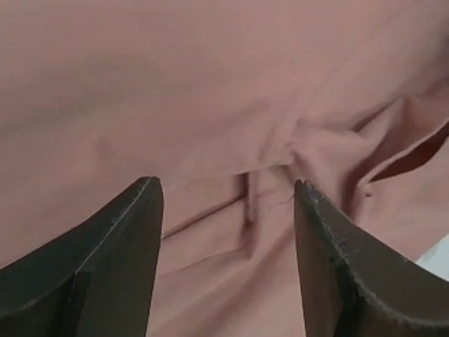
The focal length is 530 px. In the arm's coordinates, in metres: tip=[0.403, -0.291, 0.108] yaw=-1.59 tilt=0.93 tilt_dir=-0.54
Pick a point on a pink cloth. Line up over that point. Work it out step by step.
Pink cloth: at (229, 69)
Going straight down, the gripper lands at: (113, 144)
Offset right in the image ≈ 0.053 m
Offset up in the image ≈ 0.032 m
Image right, in the arm's axes = (cos(yaw), sin(yaw)) = (cos(-1.59), sin(-1.59)) = (-0.019, -1.000)
Image up, in the arm's axes = (-sin(yaw), cos(yaw)) = (1.000, -0.019)
Move = offset right · image right + offset up · image up = 0.053 · (-0.019, -1.000) + 0.032 · (1.000, -0.019) = (0.031, -0.054) m
Goal = tip + move = (0.403, -0.291) + (0.031, -0.054) = (0.434, -0.345) m
Distance to move = √(0.031² + (-0.054)²) = 0.062 m
Lined up to begin with (within 0.02 m)? 0.062 ≥ 0.02, so no
